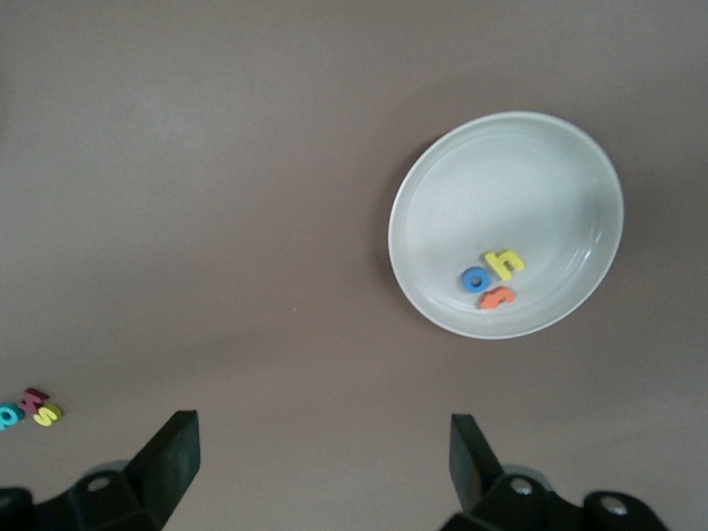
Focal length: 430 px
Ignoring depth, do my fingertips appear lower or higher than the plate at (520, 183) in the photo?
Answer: lower
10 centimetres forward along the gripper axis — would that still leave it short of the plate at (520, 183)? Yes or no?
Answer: yes
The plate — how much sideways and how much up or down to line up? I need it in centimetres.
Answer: 15.5 centimetres right and 10.8 centimetres up
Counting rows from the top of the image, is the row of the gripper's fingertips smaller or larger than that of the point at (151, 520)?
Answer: smaller
